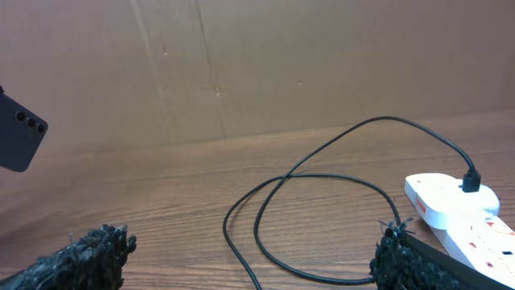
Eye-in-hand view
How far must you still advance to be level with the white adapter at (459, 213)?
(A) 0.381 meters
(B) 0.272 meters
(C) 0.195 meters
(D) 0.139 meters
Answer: (D) 0.139 meters
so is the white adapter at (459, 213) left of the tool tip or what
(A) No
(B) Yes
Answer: (A) No
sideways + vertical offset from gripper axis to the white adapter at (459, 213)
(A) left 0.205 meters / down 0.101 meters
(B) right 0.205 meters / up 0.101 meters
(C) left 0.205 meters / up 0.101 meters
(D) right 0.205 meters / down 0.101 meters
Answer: (D) right 0.205 meters / down 0.101 meters
